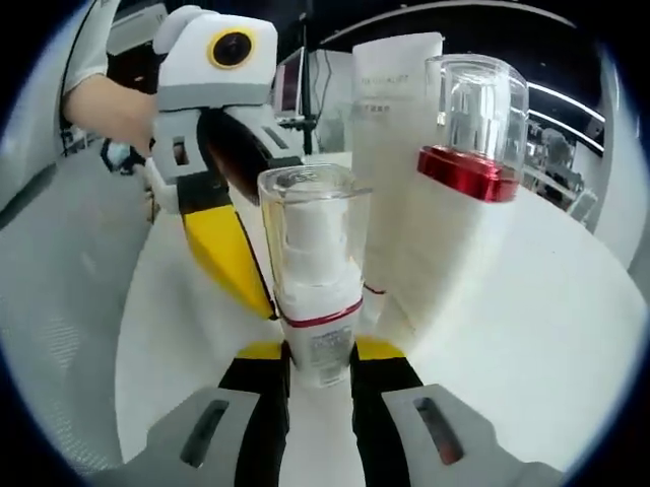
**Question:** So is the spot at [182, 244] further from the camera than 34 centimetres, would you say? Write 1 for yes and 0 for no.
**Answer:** 0

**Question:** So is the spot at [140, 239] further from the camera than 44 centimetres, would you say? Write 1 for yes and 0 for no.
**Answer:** 0

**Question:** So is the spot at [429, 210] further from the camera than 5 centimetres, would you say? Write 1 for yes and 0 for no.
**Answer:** 1

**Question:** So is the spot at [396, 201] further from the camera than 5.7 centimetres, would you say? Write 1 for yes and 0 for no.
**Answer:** 1

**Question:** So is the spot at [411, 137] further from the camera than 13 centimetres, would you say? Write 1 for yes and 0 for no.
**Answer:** 0

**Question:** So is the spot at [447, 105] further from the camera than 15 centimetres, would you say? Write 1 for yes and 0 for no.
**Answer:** 0

